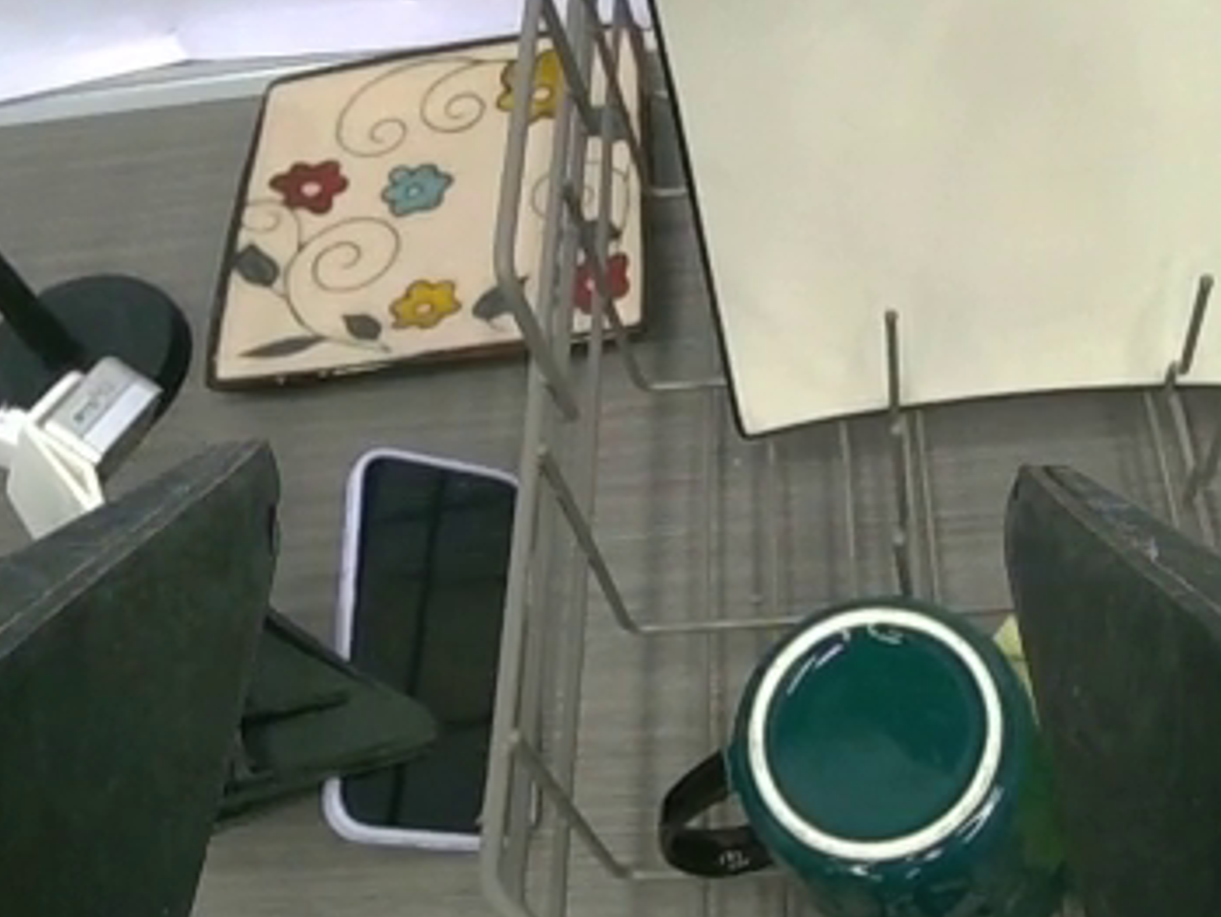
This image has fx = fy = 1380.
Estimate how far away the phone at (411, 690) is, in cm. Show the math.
Actual size ~ 15.9 cm
Opposite edges: (397, 844), (433, 461)
Size in the image = sqrt((433 - 397)**2 + (844 - 461)**2) = 385 px
Distance from the camera = focal length * actual size / size in the image = 1380 * 15.9 / 385 = 57.0 cm
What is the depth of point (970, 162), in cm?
44.6
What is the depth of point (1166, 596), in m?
0.103
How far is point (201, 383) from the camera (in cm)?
65.3
